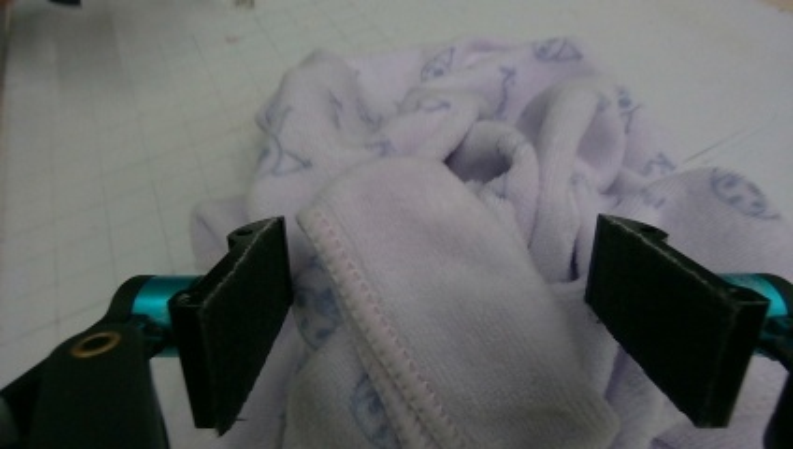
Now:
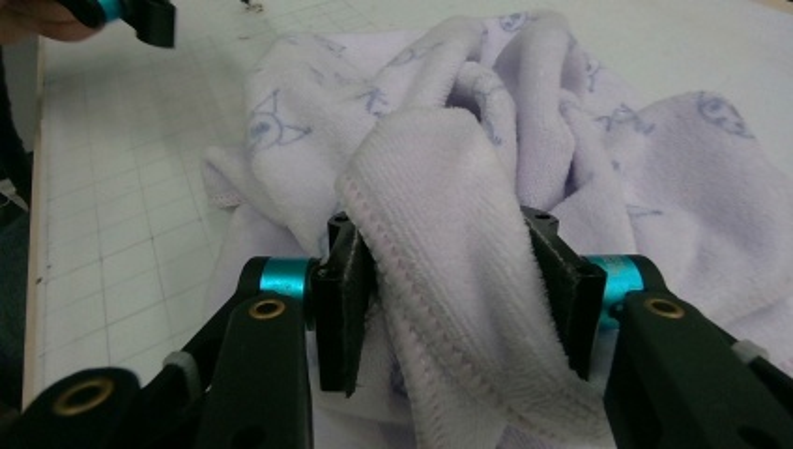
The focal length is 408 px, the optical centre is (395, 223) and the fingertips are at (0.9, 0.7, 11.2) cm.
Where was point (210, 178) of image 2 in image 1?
[198, 235]
